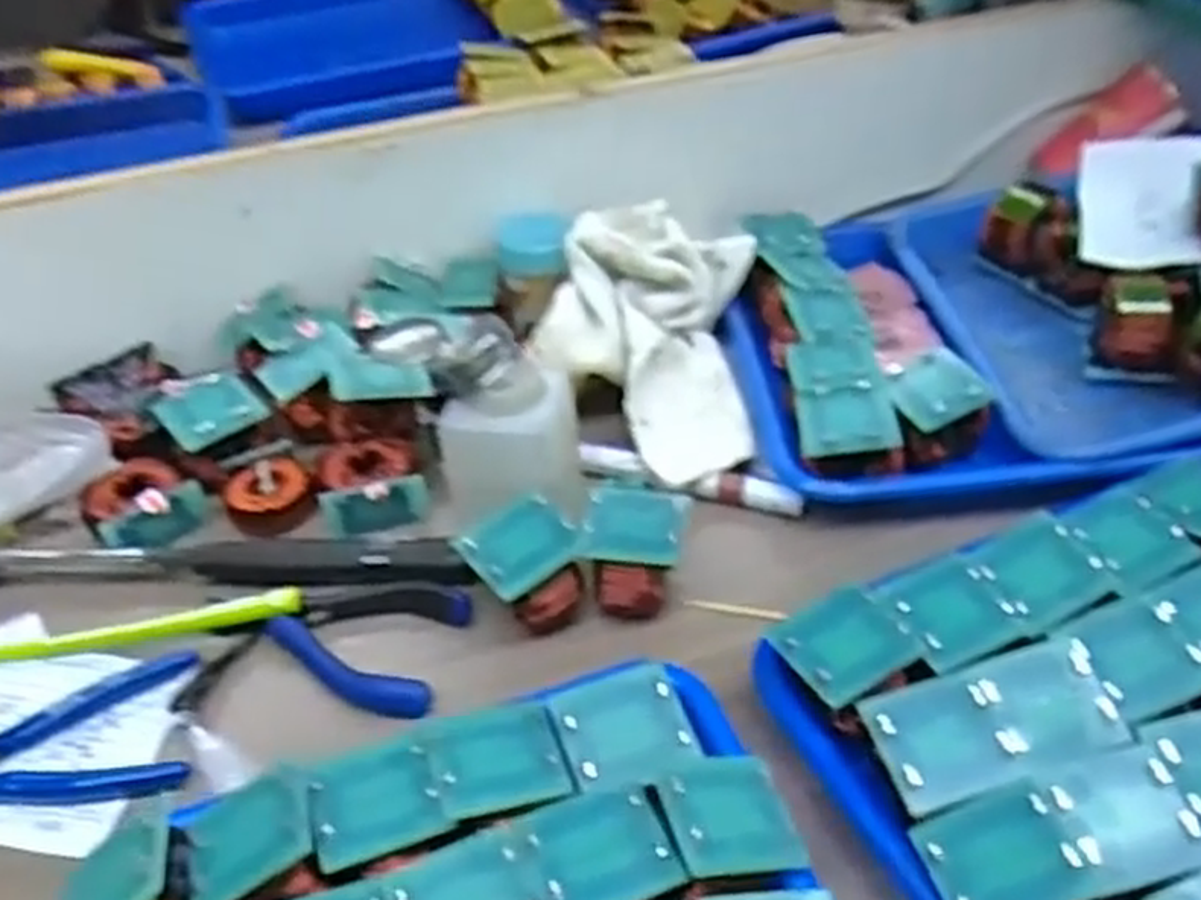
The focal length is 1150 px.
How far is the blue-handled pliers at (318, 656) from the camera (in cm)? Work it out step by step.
Edge pixels: (234, 626), (467, 626)
True span across the view ~ 10.5 cm
Apparent span = 467 - 234 = 233 px
Depth = focal length * true span / apparent span = 1150 * 10.5 / 233 = 51.8 cm
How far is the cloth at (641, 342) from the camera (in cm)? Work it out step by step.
Edge pixels: (664, 201), (664, 483)
True span across the view ~ 15.4 cm
Apparent span = 483 - 201 = 282 px
Depth = focal length * true span / apparent span = 1150 * 15.4 / 282 = 62.8 cm
